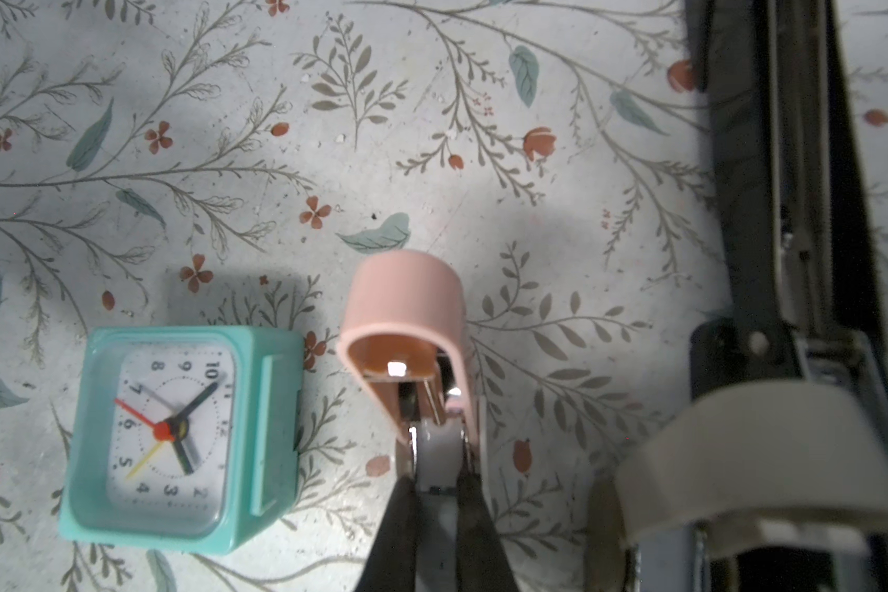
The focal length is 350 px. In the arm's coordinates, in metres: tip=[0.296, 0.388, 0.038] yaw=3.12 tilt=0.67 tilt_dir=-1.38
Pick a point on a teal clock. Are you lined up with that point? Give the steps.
Teal clock: at (172, 431)
Going straight down, the gripper lands at: (434, 497)
Offset right in the picture ≈ -0.079 m
Offset up in the picture ≈ 0.015 m
Picture right, in the arm's axes = (cos(yaw), sin(yaw)) = (cos(3.12), sin(3.12)) = (-1.000, 0.022)
Picture up, in the arm's axes = (-sin(yaw), cos(yaw)) = (-0.022, -1.000)
Move = offset right * picture right + offset up * picture up = -0.079 * (-1.000, 0.022) + 0.015 * (-0.022, -1.000) = (0.079, -0.017) m
Target = tip + move = (0.296, 0.388) + (0.079, -0.017) = (0.375, 0.371) m
Distance to move = sqrt(0.079^2 + (-0.017)^2) = 0.081 m
Lined up (within 0.02 m)? 0.081 >= 0.02, so no
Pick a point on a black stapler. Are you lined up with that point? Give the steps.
Black stapler: at (780, 180)
Going straight down, the gripper lands at: (434, 497)
Offset right in the picture ≈ 0.092 m
Offset up in the picture ≈ 0.077 m
Picture right, in the arm's axes = (cos(yaw), sin(yaw)) = (cos(3.12), sin(3.12)) = (-1.000, 0.022)
Picture up, in the arm's axes = (-sin(yaw), cos(yaw)) = (-0.022, -1.000)
Move = offset right * picture right + offset up * picture up = 0.092 * (-1.000, 0.022) + 0.077 * (-0.022, -1.000) = (-0.094, -0.075) m
Target = tip + move = (0.296, 0.388) + (-0.094, -0.075) = (0.202, 0.313) m
Distance to move = sqrt((-0.094)^2 + (-0.075)^2) = 0.120 m
Lined up (within 0.02 m)? 0.120 >= 0.02, so no
